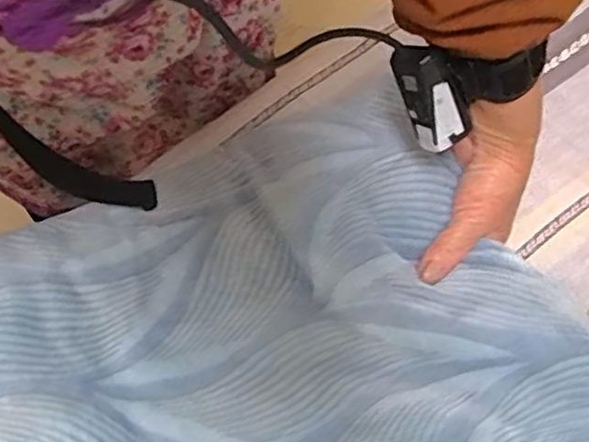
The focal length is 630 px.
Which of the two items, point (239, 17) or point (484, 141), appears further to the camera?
point (239, 17)

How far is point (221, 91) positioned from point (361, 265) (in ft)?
1.14

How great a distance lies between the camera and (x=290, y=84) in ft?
2.20

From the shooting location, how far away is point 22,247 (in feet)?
1.69

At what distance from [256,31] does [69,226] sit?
29.9 cm

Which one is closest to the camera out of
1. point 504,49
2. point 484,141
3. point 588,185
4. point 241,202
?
point 504,49

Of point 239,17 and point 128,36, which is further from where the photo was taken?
point 239,17

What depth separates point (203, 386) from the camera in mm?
467

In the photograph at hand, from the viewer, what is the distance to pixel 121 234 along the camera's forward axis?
506mm

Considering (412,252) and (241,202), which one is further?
(241,202)

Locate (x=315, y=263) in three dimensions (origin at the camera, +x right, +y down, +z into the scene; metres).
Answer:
(0.017, 0.033, 0.481)

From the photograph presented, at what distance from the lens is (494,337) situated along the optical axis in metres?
0.41

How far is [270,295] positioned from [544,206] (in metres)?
0.30

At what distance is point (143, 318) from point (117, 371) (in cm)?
4.2

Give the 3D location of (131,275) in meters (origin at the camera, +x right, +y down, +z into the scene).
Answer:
(-0.123, 0.042, 0.492)

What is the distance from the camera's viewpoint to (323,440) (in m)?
0.44

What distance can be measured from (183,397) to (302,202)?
172mm

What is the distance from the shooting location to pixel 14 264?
502 mm

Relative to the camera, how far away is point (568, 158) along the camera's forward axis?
63.5 centimetres

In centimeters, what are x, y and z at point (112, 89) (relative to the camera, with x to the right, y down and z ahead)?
(-16.1, -11.6, 58.2)

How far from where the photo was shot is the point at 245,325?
0.48m

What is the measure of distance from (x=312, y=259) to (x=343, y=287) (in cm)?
3.7

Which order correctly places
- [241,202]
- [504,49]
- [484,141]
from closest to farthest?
[504,49] → [484,141] → [241,202]
